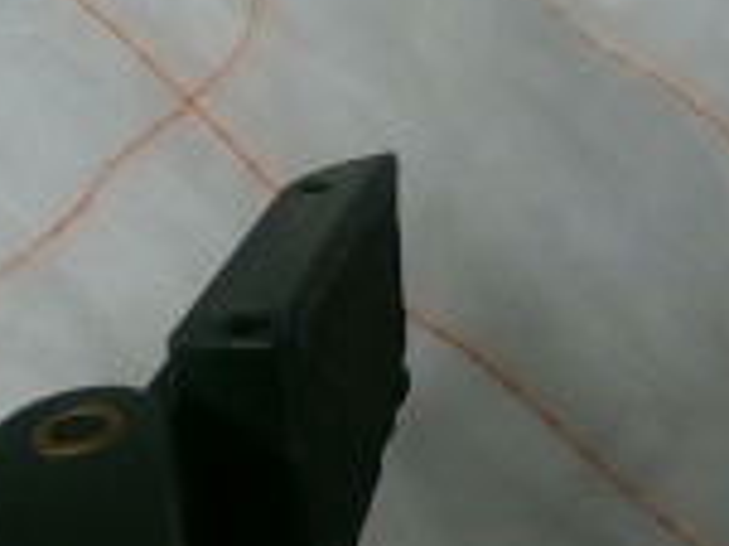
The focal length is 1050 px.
Measure the straight-line distance from point (576, 355) to point (74, 379). (Unit: cm) Number only.
Answer:
5.8
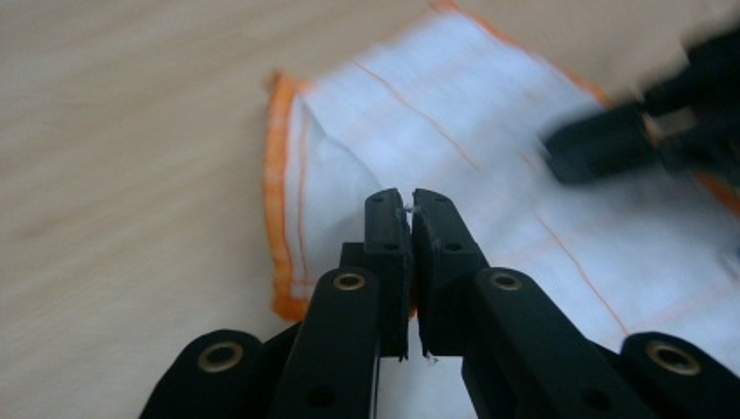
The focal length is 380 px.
Measure the straight-line distance from point (657, 54) to point (173, 112). (Unit: cm) Number only.
Answer:
29.7
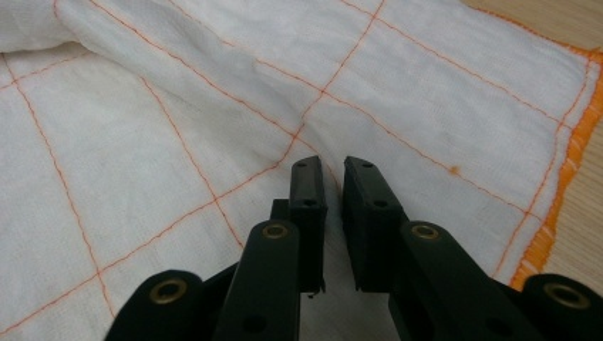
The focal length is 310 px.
Measure the straight-line distance from point (279, 162) to point (113, 205). (Unit: cm) Number only.
Answer:
6.0
